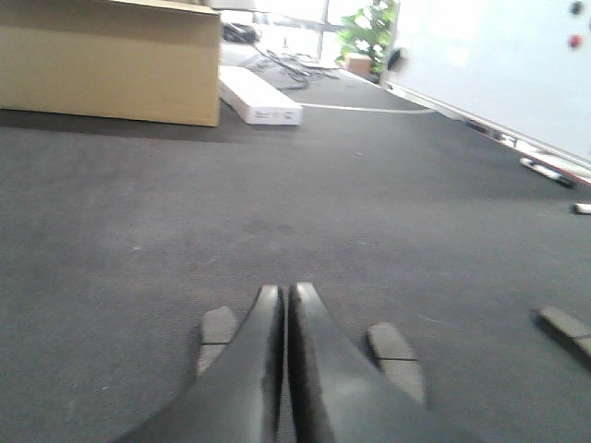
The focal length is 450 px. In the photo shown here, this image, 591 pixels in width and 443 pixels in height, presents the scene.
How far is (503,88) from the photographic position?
130.0cm

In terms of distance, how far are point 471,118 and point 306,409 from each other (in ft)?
4.867

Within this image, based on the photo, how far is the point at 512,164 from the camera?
1059 millimetres

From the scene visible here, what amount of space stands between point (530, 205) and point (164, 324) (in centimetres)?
69.0

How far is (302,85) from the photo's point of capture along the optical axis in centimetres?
177.1

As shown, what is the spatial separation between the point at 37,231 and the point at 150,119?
53.0 centimetres

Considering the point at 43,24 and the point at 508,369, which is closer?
the point at 508,369

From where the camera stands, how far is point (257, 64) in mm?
2183

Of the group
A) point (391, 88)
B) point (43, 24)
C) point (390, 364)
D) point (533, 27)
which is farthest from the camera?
point (391, 88)

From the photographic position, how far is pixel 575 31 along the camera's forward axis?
1069 mm

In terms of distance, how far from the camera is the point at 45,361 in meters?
0.353

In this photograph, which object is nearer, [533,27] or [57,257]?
[57,257]

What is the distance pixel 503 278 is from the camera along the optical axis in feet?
1.840

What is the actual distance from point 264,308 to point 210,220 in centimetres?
51.2

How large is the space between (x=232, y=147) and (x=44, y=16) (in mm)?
439

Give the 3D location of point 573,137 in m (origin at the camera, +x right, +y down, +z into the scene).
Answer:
(0.675, -0.153, 1.073)

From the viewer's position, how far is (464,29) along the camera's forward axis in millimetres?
1480

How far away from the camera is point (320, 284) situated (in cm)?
49.7

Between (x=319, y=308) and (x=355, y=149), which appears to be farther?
(x=355, y=149)

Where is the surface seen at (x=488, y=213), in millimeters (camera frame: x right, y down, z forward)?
(336, 19, 756)

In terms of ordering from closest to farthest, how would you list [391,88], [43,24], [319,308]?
1. [319,308]
2. [43,24]
3. [391,88]

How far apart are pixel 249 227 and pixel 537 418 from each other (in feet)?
1.213

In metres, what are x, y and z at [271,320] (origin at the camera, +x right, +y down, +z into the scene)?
(-0.003, 0.026, 0.100)
